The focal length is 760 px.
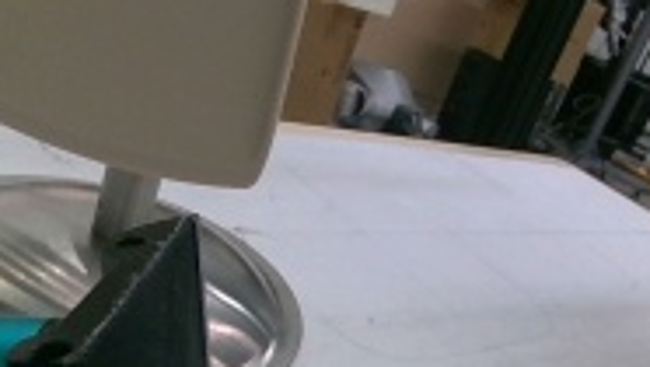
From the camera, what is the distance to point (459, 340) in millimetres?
331

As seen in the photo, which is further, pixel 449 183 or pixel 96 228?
pixel 449 183

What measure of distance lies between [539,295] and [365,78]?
232.5cm

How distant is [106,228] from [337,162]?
0.243 metres

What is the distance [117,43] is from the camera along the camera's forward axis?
0.208m

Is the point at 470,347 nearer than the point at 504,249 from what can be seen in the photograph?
Yes

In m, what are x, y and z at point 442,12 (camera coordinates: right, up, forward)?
(0.518, 0.747, 3.350)

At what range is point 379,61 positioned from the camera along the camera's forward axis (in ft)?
10.857

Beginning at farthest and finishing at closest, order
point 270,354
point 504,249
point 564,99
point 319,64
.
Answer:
1. point 564,99
2. point 319,64
3. point 504,249
4. point 270,354

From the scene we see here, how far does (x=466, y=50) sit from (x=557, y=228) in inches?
114.93

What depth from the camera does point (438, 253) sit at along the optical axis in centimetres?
41.7

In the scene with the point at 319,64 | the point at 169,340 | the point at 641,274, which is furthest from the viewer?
the point at 319,64

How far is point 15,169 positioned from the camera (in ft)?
1.104

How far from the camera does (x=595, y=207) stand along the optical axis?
0.634 metres

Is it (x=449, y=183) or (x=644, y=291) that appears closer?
(x=644, y=291)

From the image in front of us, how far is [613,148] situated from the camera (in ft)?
12.793

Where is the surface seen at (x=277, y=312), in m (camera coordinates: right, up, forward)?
(-0.018, -0.051, 0.297)

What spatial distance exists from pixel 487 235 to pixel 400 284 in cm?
12.6

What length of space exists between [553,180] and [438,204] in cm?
21.6

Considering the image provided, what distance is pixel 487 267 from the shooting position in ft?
1.389

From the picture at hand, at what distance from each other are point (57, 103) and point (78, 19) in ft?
0.073

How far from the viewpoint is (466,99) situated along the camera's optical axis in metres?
3.151

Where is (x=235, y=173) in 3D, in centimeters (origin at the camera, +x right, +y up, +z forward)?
(-2.6, 0.3, 22.8)
